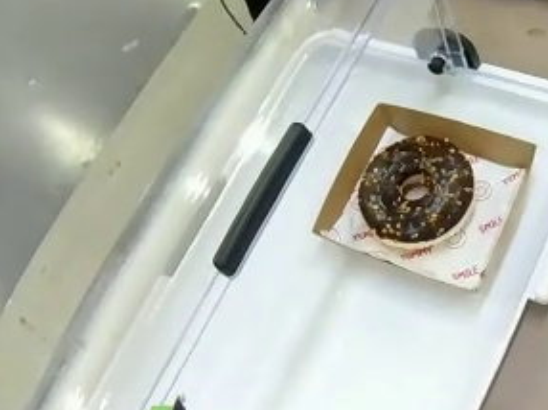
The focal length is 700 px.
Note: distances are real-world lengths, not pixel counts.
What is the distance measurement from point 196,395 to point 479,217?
0.264 meters

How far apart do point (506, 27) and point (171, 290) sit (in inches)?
15.72

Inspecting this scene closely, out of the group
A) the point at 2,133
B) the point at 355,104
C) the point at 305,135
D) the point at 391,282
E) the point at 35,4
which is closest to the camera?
the point at 305,135

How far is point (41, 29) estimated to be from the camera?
7.923ft

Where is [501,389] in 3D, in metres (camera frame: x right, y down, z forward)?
(0.161, 0.135, 0.470)

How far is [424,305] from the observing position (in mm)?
510

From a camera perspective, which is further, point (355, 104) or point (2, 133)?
point (2, 133)

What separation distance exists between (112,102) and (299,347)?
170.5 centimetres

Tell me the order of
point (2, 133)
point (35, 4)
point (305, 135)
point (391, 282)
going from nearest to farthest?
point (305, 135)
point (391, 282)
point (2, 133)
point (35, 4)

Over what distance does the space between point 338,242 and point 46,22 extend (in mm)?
2199

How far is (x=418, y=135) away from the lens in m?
0.549

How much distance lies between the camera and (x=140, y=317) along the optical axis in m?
0.405

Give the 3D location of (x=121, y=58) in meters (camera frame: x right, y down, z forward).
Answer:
(-0.497, -0.466, 2.171)

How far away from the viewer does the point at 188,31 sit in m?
2.075

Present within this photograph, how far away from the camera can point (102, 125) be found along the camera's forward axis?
2071 mm

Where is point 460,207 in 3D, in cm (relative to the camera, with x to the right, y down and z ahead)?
(14.0, 0.2, 50.9)

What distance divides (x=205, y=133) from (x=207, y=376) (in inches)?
8.21

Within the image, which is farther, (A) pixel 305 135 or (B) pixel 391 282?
(B) pixel 391 282

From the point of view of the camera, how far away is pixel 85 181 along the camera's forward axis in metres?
1.963

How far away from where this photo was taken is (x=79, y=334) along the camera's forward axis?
427 millimetres

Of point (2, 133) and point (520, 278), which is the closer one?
point (520, 278)

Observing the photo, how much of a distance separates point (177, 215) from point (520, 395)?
0.271m

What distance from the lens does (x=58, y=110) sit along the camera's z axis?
2.179 meters
